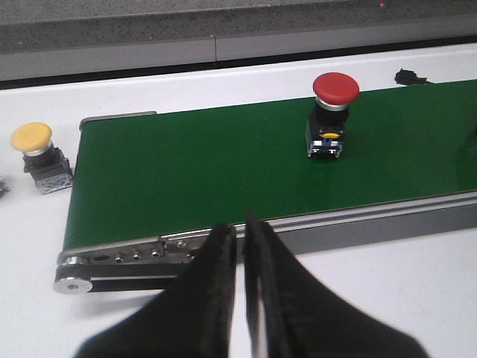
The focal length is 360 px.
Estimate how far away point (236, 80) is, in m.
0.546
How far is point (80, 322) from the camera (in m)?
0.320
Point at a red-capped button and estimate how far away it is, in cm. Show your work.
Location: (337, 89)
Edges: (313, 88), (358, 88)
Size in the image = 358 − 313 = 45 px
True size ≈ 3.6 cm
Distance = focal length × true size ÷ size in the image = 360 × 3.6 ÷ 45 = 28.8 cm
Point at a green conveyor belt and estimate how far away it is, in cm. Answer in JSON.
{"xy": [156, 174], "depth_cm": 34.0}
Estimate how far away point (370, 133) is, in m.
0.375
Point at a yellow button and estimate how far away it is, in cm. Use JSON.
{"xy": [32, 137], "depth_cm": 36.4}
